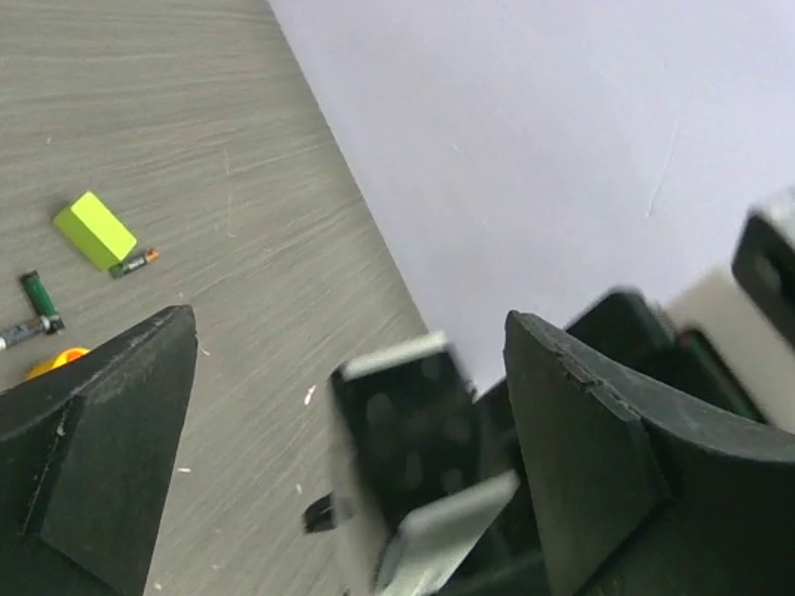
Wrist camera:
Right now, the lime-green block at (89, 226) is 346 mm from the gripper tips.
